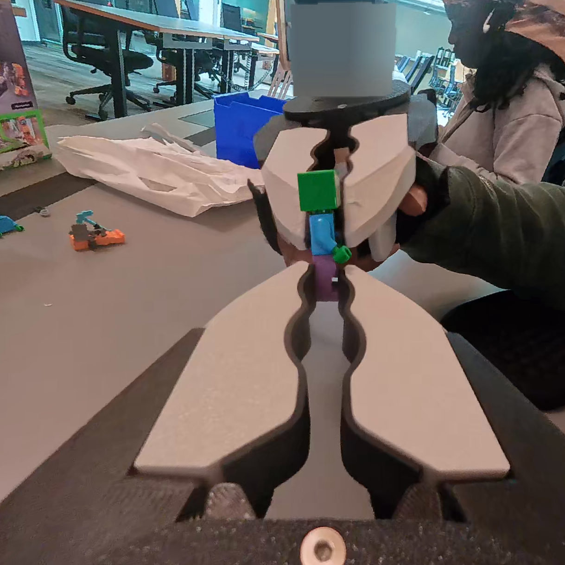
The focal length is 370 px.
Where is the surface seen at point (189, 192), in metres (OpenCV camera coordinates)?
(-0.100, -0.102, 0.458)

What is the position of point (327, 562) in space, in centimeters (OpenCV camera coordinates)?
(0.7, 3.9, 5.0)

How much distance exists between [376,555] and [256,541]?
0.052 ft

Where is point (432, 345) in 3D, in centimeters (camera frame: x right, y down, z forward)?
(3.7, 1.6, 8.5)

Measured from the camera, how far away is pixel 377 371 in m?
0.08

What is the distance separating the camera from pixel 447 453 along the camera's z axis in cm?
6.1

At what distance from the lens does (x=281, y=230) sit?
0.14 meters

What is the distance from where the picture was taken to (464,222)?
0.931 ft

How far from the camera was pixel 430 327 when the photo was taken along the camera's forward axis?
0.299ft

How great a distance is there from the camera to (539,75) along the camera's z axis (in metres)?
0.71

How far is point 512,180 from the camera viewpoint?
756mm

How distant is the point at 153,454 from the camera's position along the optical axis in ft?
0.22

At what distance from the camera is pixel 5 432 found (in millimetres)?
221
